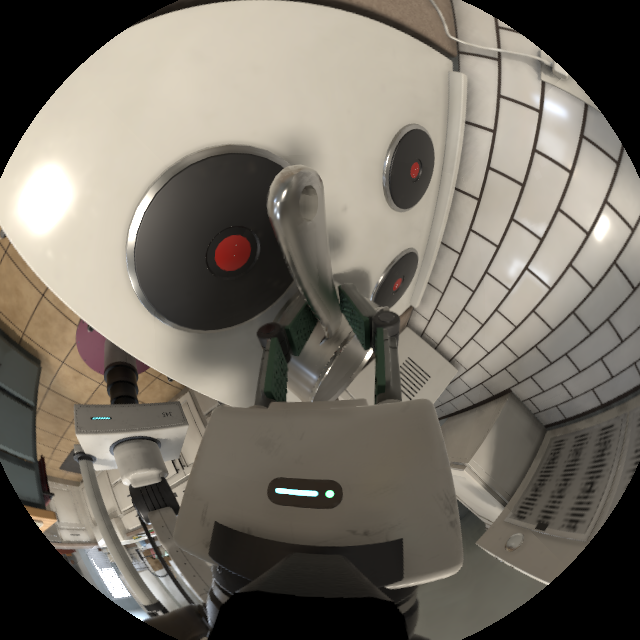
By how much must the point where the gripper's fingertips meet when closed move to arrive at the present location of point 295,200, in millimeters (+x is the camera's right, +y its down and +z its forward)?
(-15, -27, -99)

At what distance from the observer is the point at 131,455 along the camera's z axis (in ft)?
1.061

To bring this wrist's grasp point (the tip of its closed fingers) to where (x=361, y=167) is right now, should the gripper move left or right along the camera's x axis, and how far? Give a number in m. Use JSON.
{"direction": "right", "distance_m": 0.042}

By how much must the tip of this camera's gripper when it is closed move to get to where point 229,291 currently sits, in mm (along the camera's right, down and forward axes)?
(-98, -18, 38)

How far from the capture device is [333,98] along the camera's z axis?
12.0 cm

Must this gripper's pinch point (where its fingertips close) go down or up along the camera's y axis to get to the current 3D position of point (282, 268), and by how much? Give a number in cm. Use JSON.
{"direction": "up", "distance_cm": 4.6}

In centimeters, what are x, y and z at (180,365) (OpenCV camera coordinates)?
(-16.9, 5.5, 21.3)

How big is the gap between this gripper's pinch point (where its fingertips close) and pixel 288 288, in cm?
11.2

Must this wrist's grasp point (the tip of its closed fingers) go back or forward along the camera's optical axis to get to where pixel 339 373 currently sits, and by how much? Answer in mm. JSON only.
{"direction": "forward", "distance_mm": 204}

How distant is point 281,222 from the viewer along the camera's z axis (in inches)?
2.52

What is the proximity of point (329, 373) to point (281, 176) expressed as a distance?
340 millimetres

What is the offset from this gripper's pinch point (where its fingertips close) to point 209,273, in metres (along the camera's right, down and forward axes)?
(-0.106, -0.031, 0.010)

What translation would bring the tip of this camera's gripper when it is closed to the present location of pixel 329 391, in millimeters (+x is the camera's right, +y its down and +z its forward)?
(8, 129, 178)

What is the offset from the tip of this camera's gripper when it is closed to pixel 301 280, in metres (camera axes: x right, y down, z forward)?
(-0.017, -0.009, -0.055)

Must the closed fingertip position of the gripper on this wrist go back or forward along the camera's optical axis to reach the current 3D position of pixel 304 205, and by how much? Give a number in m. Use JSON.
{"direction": "back", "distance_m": 0.085}

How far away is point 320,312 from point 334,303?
0.012 metres

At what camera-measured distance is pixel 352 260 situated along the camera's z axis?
1.030ft

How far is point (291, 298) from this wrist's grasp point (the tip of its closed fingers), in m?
0.102

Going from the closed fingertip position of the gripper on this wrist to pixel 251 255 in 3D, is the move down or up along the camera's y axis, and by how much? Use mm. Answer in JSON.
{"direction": "up", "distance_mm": 51}
